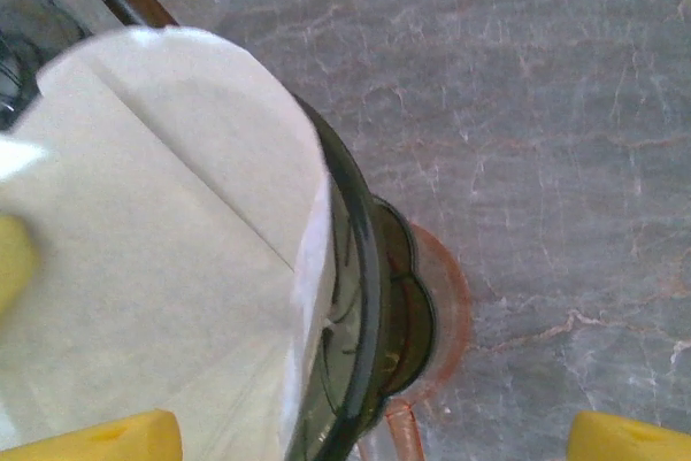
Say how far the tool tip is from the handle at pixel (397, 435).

approx. 15.2 centimeters

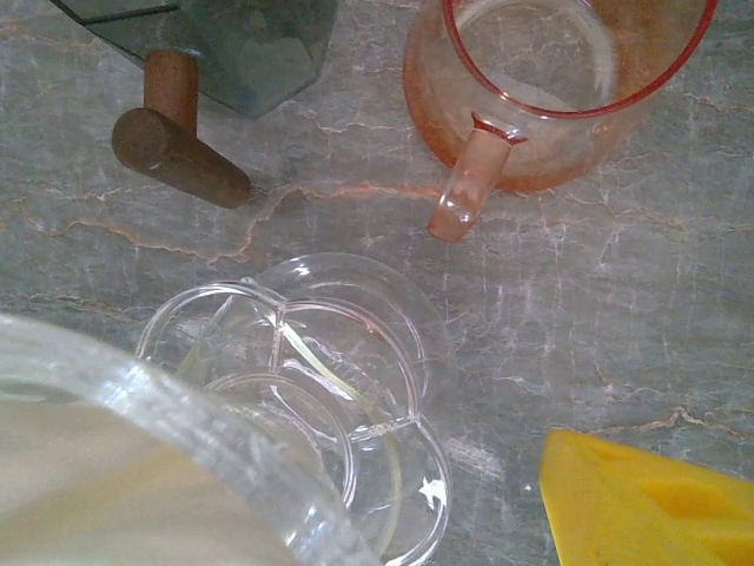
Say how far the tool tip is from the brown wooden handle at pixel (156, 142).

approx. 11.1 centimeters

